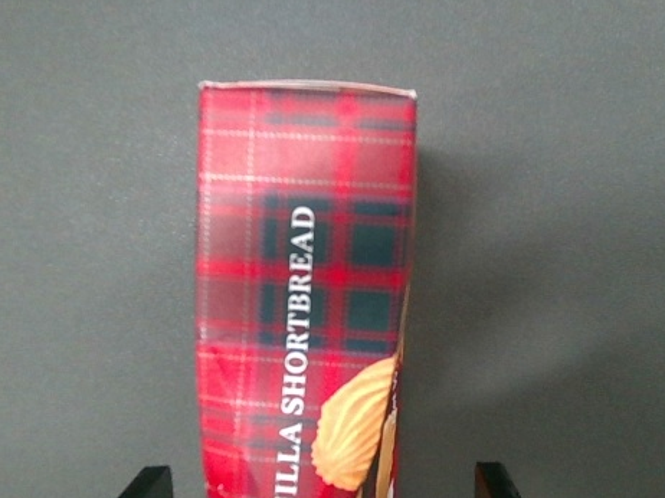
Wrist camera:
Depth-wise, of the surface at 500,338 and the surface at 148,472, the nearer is the surface at 148,472.
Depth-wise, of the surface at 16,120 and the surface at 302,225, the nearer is the surface at 302,225.
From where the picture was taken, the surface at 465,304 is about 200mm away.
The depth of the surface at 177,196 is 209mm.
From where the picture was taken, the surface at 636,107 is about 190mm away.
